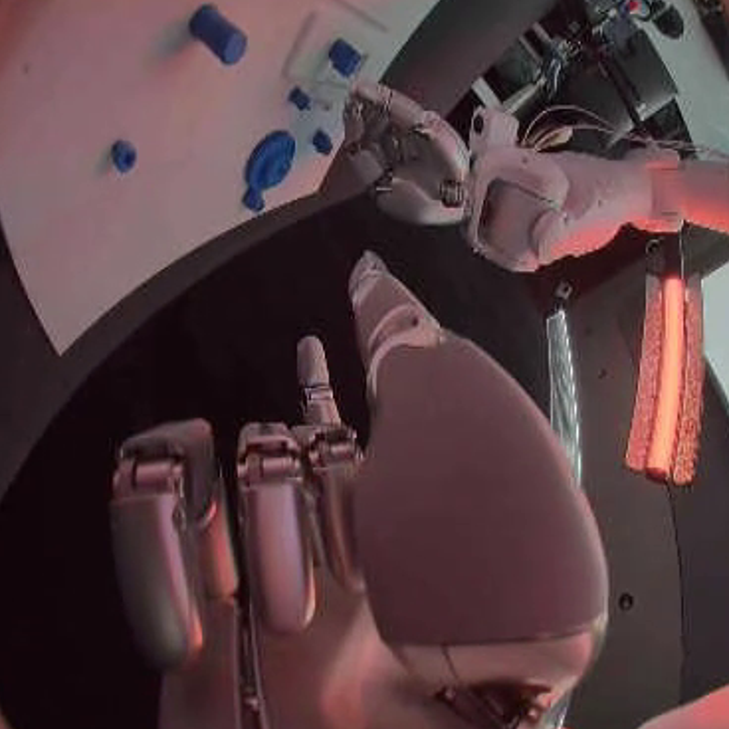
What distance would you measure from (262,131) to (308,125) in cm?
6.8

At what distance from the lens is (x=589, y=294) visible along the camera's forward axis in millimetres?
2103

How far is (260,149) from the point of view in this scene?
22.6 centimetres

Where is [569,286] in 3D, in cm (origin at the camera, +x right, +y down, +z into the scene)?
(204.6, -68.9, 218.4)

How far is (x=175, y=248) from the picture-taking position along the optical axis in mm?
226

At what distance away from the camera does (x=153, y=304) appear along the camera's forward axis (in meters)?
0.255

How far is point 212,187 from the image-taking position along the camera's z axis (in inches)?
8.48

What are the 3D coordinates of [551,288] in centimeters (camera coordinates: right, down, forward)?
(185.5, -65.9, 225.1)

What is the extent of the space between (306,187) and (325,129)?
0.091m

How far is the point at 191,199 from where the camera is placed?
20.1 cm

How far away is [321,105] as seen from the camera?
0.818ft

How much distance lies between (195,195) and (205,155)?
35 millimetres

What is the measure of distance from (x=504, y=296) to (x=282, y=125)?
78.31 inches

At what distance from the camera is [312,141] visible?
0.958ft

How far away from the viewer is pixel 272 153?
0.235m

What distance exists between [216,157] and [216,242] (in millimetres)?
125

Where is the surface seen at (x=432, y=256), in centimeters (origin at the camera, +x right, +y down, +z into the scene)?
(36.4, -47.5, 138.7)
